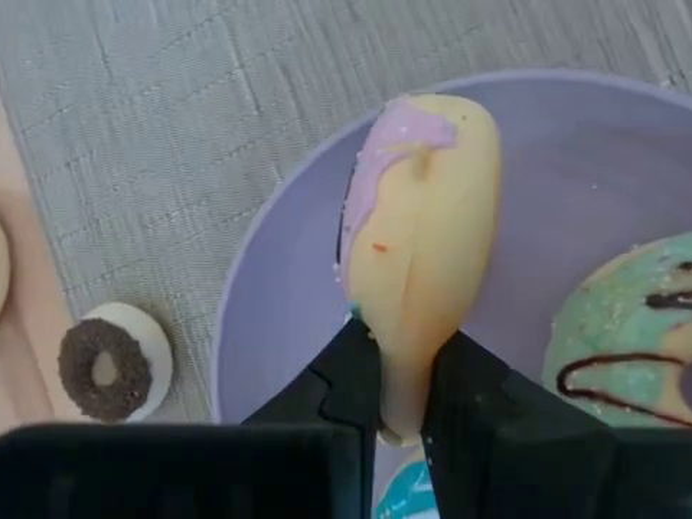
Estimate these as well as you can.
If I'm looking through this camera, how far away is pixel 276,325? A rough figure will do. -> 18 cm
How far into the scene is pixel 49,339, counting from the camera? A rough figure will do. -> 23 cm
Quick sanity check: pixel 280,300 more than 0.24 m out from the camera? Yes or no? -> no
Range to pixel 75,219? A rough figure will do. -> 22 cm
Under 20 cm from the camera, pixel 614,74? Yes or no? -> yes
